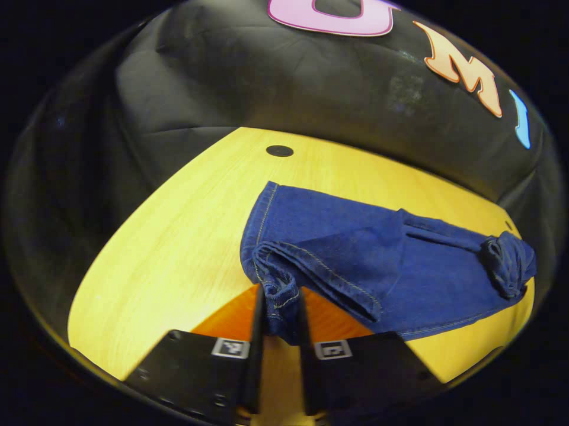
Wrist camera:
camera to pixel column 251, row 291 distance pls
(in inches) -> About 5 inches
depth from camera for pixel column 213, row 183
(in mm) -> About 233 millimeters
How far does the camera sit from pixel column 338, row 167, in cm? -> About 31 centimeters
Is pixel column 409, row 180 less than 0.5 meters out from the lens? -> Yes
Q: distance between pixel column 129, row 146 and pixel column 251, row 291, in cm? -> About 59 centimeters
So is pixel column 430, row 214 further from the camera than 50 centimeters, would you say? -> No
